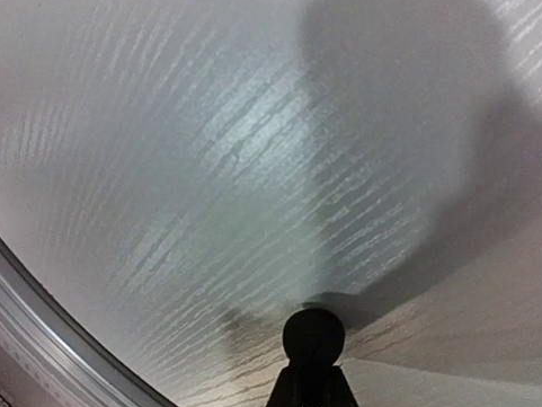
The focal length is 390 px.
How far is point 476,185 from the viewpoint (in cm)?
6.9

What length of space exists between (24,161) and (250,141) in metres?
0.093

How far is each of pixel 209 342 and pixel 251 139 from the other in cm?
7.7

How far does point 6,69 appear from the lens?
10.3 centimetres

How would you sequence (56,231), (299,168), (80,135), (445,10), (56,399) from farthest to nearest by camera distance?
(56,399) → (56,231) → (80,135) → (299,168) → (445,10)

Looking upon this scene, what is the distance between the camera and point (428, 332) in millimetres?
90

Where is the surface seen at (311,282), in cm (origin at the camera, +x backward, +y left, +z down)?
(-9.5, -1.0, 2.0)

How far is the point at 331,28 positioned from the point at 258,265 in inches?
2.38

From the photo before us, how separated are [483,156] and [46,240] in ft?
0.496

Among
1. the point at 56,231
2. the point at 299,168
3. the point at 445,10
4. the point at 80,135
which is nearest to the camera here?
the point at 445,10

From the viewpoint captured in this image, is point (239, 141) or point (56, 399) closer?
point (239, 141)

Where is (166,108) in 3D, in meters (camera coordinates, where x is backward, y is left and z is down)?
(-0.086, 0.025, -0.022)

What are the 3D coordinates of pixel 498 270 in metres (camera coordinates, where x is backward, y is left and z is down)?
(-0.075, -0.051, 0.016)

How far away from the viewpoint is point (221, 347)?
124mm

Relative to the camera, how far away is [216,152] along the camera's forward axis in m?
0.087

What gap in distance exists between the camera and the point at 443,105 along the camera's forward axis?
6.4 centimetres

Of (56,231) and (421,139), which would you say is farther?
(56,231)

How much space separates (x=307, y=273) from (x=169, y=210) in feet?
0.131

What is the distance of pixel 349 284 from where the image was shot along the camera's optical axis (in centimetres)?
9.1

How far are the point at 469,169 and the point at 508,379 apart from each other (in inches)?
2.76

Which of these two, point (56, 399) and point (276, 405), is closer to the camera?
point (276, 405)

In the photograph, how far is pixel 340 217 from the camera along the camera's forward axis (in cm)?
8.3

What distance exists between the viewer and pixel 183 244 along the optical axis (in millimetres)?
106
